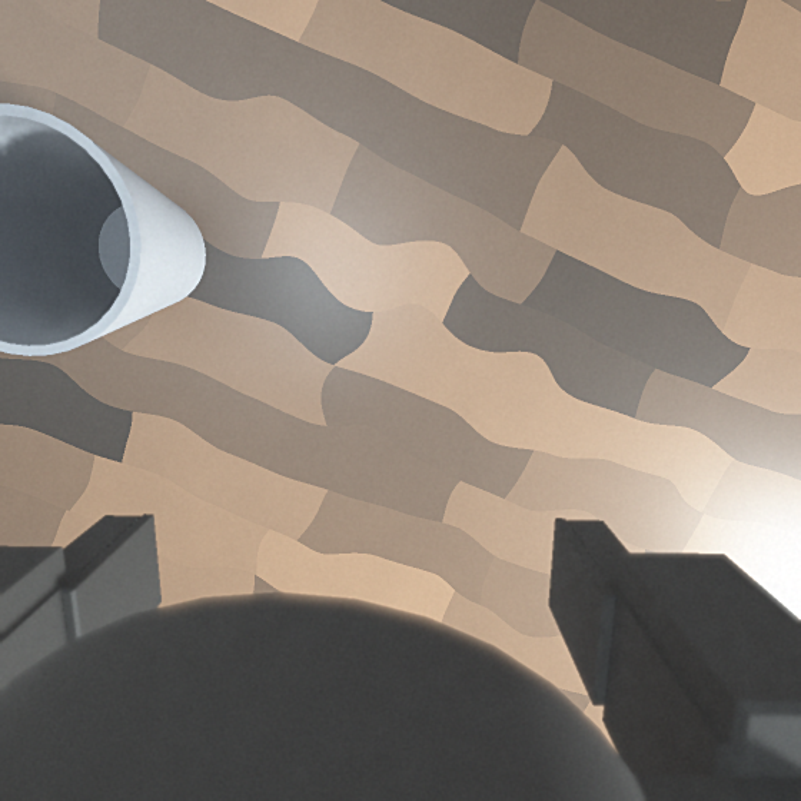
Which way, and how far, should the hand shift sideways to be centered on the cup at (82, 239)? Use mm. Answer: 124 millimeters to the left, more or less.
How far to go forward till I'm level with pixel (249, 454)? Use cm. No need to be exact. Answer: About 14 centimeters, forward only.
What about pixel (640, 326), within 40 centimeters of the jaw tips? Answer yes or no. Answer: Yes.
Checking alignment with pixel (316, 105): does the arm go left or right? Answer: My answer: left.
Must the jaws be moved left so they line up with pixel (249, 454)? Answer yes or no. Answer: Yes.
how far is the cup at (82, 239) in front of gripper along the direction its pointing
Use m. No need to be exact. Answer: Around 0.13 meters to go.
